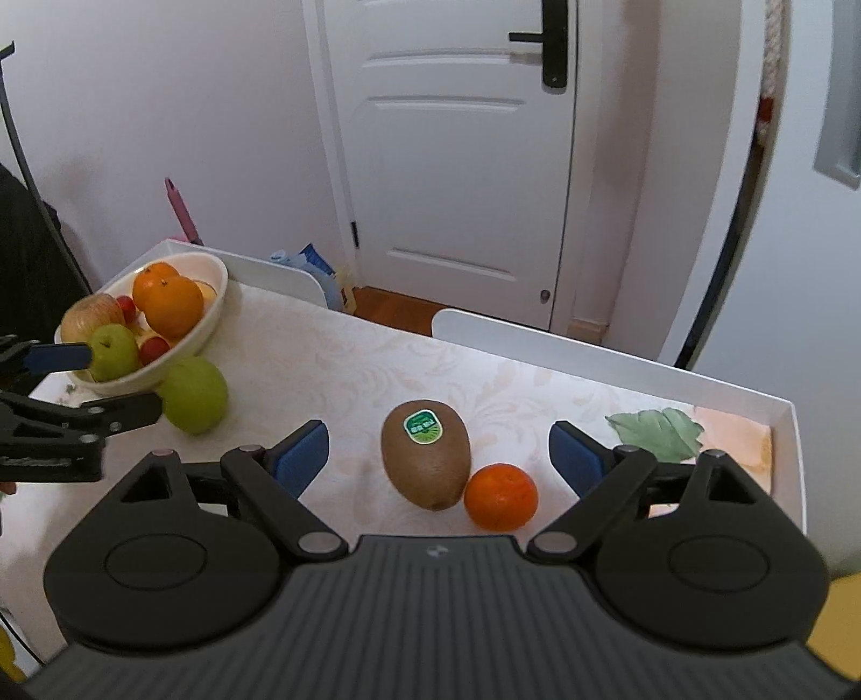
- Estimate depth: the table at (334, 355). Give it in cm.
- 30.5 centimetres
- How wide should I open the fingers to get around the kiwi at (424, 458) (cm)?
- 4.9 centimetres
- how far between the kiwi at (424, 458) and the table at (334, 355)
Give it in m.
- 0.136 metres
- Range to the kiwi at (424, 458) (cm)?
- 20.1 centimetres
